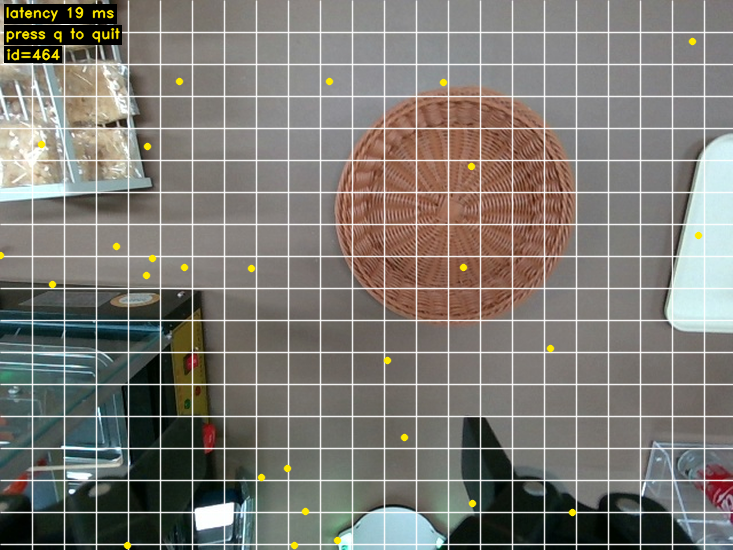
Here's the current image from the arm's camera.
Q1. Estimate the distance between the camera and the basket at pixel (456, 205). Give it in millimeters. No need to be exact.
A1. 590

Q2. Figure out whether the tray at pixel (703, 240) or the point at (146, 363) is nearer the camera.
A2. point at (146, 363)

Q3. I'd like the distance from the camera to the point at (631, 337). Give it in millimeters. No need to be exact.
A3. 643

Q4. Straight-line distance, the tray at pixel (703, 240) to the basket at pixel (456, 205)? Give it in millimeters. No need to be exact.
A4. 342

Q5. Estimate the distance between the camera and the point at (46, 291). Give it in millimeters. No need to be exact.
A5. 610

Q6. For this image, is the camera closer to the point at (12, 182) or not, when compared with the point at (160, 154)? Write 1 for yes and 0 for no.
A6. 1

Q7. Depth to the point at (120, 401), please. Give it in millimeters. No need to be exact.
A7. 559

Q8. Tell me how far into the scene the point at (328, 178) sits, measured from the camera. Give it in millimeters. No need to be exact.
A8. 598

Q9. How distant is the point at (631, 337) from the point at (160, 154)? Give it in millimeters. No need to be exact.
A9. 712

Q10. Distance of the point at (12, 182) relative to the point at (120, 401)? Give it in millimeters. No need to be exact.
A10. 285

